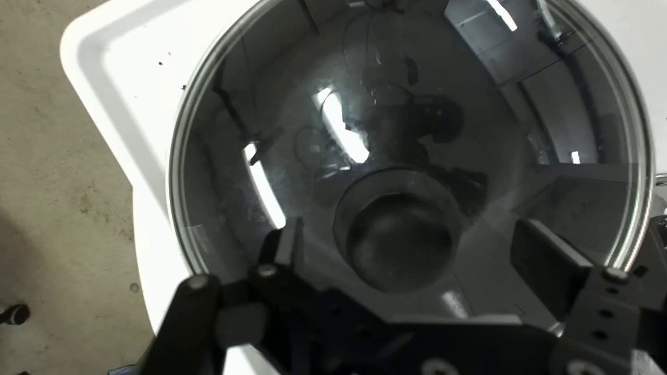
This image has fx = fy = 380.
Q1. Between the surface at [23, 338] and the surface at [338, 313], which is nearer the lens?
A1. The surface at [338, 313].

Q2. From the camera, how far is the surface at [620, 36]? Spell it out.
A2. Eleven inches.

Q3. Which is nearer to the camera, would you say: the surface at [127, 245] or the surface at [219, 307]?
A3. The surface at [219, 307].

